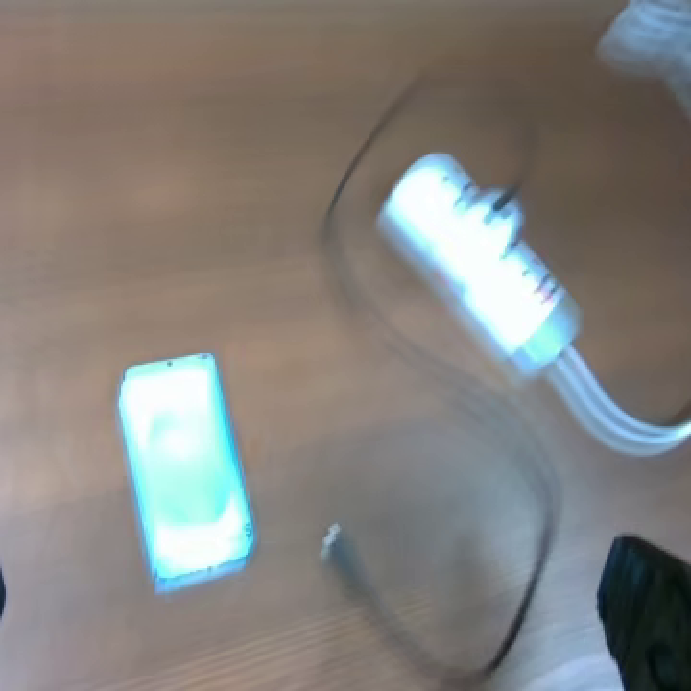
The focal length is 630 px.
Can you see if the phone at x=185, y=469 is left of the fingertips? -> Yes.
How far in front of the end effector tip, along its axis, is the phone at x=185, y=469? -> The phone at x=185, y=469: 289mm.
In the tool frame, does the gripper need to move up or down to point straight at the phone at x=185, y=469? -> It's down.
